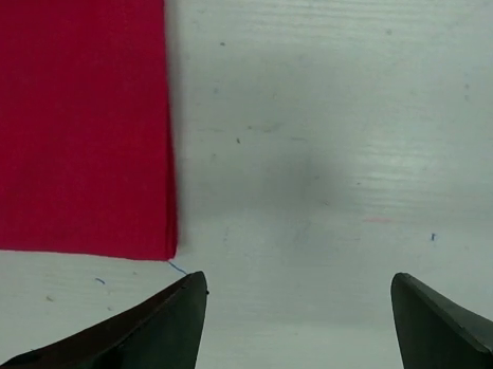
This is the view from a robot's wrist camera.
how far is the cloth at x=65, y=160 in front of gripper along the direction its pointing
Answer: About 2.7 in.
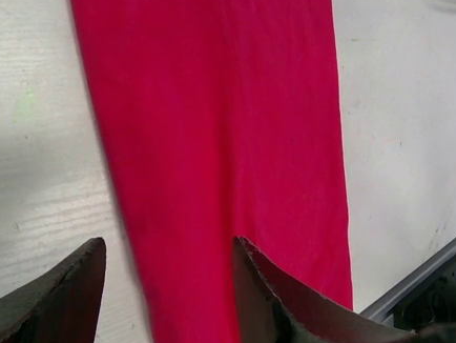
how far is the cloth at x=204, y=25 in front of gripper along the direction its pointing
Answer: About 6.2 in.
